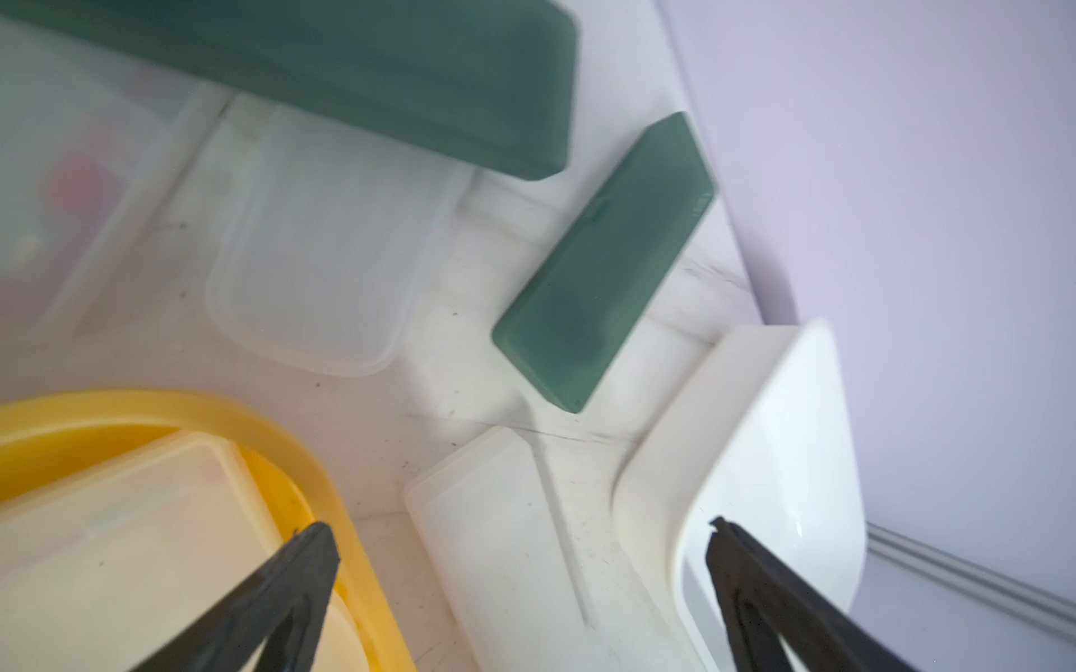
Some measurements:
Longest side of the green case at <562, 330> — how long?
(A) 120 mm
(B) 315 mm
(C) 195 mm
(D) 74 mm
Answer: C
